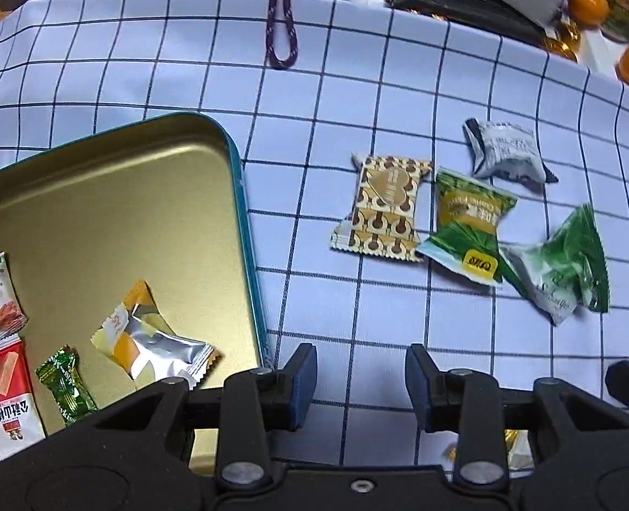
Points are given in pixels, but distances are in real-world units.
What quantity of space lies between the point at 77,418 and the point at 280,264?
16.0 cm

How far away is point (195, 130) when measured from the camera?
251mm

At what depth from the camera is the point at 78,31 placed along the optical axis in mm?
253

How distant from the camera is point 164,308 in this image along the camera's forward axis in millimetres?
234

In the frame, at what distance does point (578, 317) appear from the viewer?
22.2 centimetres

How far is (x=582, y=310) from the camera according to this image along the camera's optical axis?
22.3cm

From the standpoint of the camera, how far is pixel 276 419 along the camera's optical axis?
0.321 ft

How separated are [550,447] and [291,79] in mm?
270

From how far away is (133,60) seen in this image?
0.26 metres

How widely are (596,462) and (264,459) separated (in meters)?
0.06

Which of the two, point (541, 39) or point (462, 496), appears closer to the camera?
point (462, 496)

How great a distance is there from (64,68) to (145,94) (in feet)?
0.27

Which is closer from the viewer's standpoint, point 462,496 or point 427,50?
point 462,496

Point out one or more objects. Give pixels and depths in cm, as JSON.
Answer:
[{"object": "checked cloth", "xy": [414, 68], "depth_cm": 26.4}, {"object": "tin", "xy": [87, 209], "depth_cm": 25.6}]

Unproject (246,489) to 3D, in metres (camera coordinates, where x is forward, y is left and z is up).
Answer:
(0.057, 0.012, -0.038)

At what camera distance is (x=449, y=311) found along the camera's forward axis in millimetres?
228

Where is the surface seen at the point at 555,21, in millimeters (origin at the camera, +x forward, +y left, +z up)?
(292, -224, 230)

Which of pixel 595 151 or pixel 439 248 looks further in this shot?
pixel 595 151
